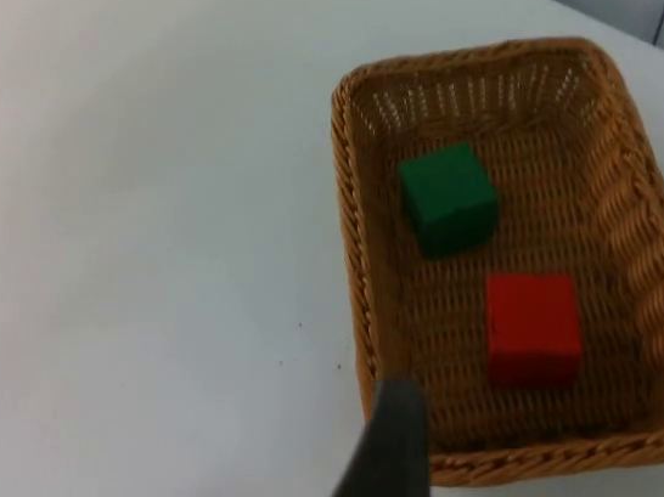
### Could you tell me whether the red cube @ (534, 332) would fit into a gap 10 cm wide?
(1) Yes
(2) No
(1)

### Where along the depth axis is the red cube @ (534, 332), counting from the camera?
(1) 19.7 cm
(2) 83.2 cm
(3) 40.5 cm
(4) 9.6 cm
(3)

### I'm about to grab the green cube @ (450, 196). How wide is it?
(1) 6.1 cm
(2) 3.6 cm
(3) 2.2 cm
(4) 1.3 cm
(1)

